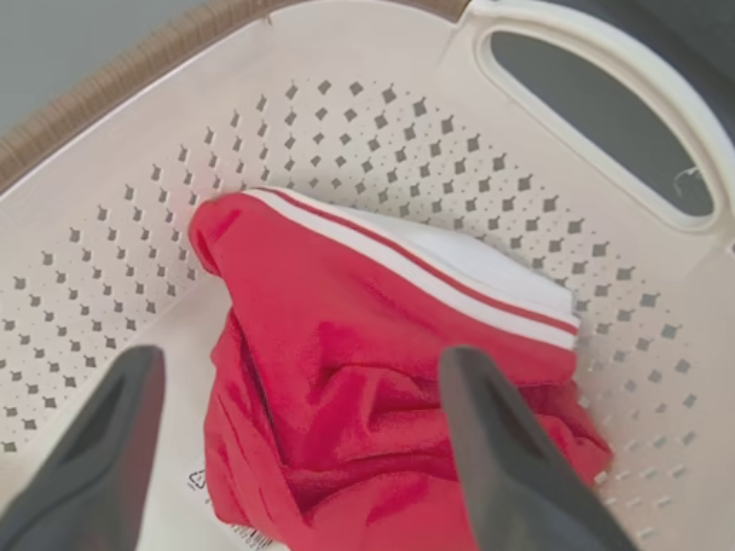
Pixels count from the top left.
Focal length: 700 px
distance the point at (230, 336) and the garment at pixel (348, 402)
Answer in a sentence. As the crow flies, the point at (230, 336) to the garment at pixel (348, 402) is 5 cm.
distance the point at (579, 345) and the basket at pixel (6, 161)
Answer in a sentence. As the crow flies, the point at (579, 345) to the basket at pixel (6, 161) is 22 cm.
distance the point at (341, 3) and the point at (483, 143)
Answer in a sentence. As the crow flies, the point at (341, 3) to the point at (483, 143) is 7 cm.
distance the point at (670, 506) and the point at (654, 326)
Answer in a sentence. As the crow flies, the point at (670, 506) to the point at (654, 326) is 6 cm.
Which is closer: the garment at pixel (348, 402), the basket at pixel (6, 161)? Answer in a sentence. Comparing how far the garment at pixel (348, 402) and the basket at pixel (6, 161) are from the camera, the nearer is the basket.
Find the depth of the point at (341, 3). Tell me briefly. The point at (341, 3) sits 22 cm from the camera.
